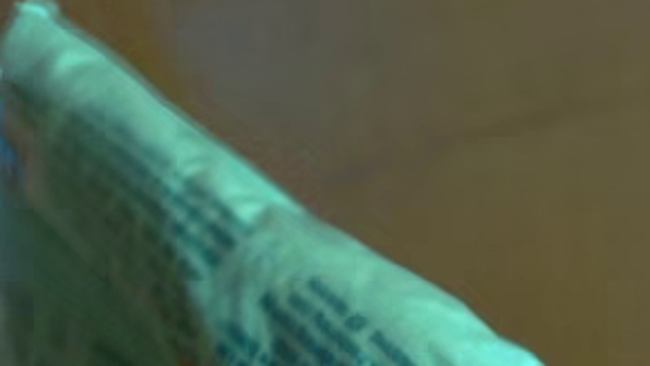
The range from the camera to the point at (474, 57) is 12.2 inches.
The range from the camera to the point at (272, 313) is 3.4 inches.
The range from the camera to the point at (561, 10) is 11.4 inches.
The range from the camera to the point at (642, 297) is 12.9 inches.
The range from the camera to the point at (498, 270) is 13.6 inches.
The range from the camera to the point at (160, 133) is 4.1 inches.
The z-distance from the camera to the point at (39, 286) is 4.4 inches.
A straight line from the point at (498, 270) to the point at (642, 297) would be 2.5 inches long.
